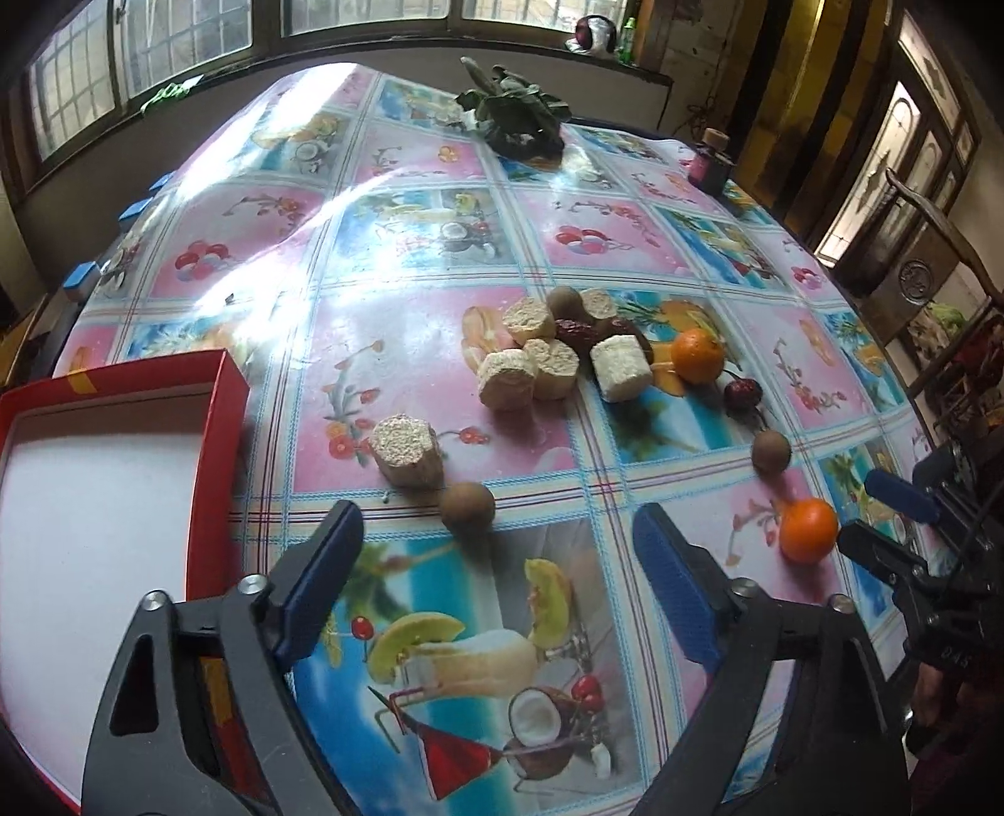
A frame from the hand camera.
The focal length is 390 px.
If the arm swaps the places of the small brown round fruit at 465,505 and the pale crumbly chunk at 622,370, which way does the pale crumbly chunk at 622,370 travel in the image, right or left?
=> left
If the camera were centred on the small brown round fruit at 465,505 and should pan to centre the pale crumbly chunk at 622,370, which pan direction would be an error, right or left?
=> left
